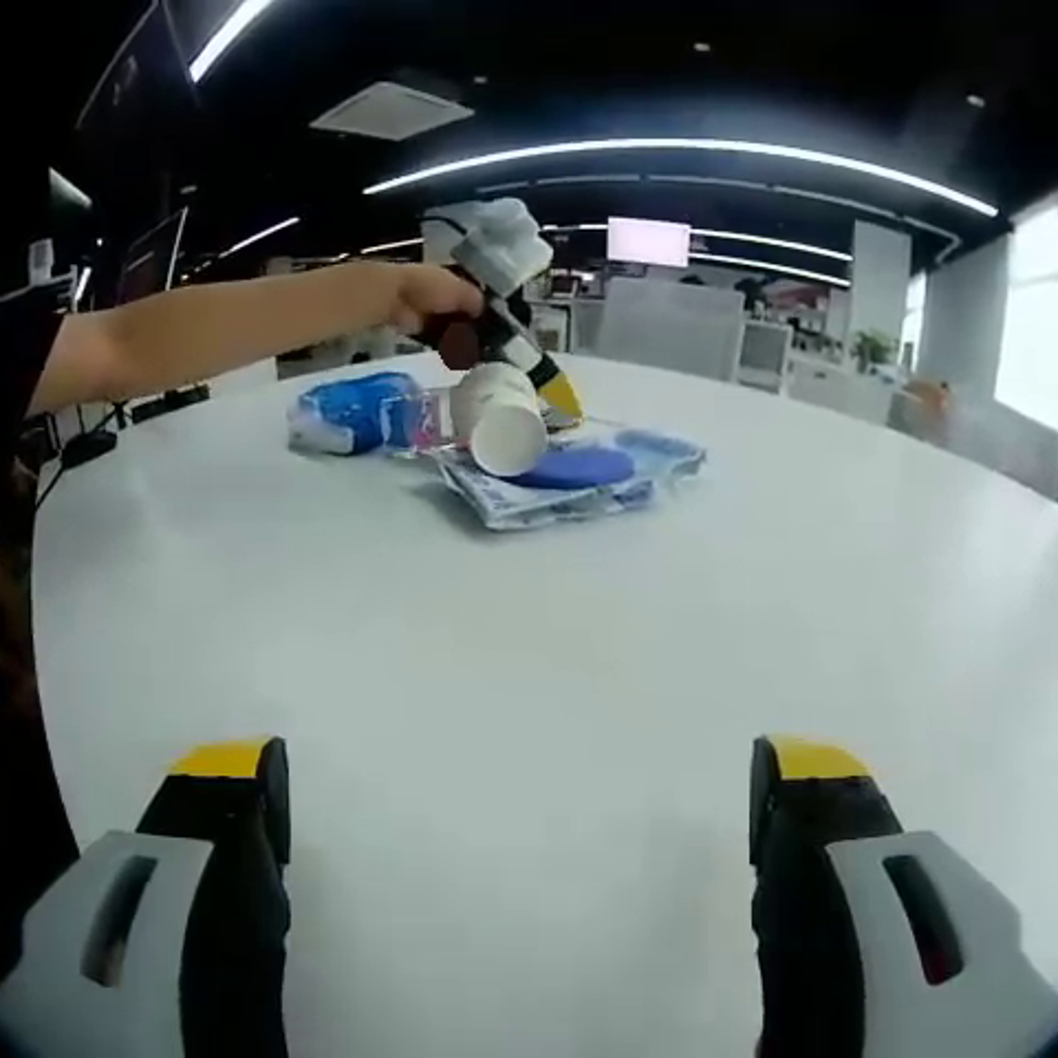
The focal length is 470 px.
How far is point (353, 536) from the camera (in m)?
0.285
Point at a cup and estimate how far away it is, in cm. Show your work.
Position in the image: (499, 424)
Edges: (454, 433), (536, 407)
Size in the image = sqrt((536 - 454)^2 + (433 - 407)^2) = 86 px
Actual size: about 6.0 cm
Depth = focal length * actual size / size in the image = 470 * 6.0 / 86 = 32.8 cm
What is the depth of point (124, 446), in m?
0.508
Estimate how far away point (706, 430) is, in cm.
52.6
